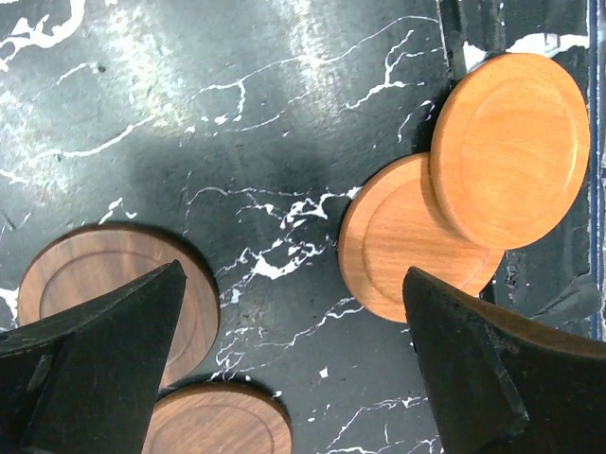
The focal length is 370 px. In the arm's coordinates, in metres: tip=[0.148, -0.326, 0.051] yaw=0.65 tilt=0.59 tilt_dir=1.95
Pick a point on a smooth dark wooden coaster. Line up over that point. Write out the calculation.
Smooth dark wooden coaster: pixel (89, 262)
Where the gripper would land: (280, 247)
Gap right in the image ≈ -0.086 m
Gap up in the image ≈ 0.000 m
Image right, in the arm's axes = (cos(yaw), sin(yaw)) = (cos(0.65), sin(0.65)) = (0.796, 0.605)
Image up, in the arm's axes = (-sin(yaw), cos(yaw)) = (-0.605, 0.796)
Move = gap right × image right + gap up × image up = -0.086 × (0.796, 0.605) + 0.000 × (-0.605, 0.796) = (-0.068, -0.052) m
Target = tip + move = (0.148, -0.326) + (-0.068, -0.052) = (0.080, -0.378) m
Distance to move = √((-0.068)² + (-0.052)²) = 0.086 m
Lined up before the move (within 0.02 m)? 0.086 ≥ 0.02, so no
